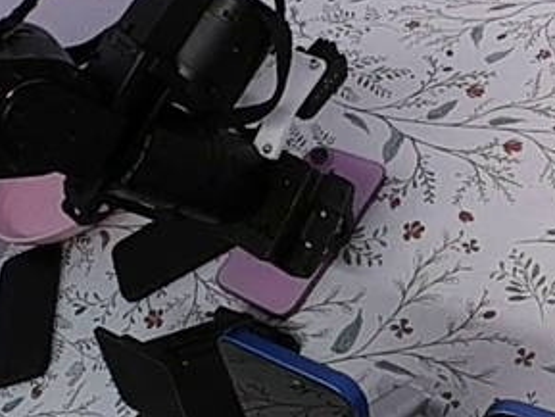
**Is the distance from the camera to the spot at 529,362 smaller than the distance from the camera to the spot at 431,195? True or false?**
true

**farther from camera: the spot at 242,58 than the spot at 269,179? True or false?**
false

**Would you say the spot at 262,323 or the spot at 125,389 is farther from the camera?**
spot at 262,323

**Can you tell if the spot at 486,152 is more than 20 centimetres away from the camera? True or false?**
true

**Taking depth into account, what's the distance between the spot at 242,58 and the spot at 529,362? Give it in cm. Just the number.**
23.9

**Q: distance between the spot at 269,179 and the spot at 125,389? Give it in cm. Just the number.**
15.6

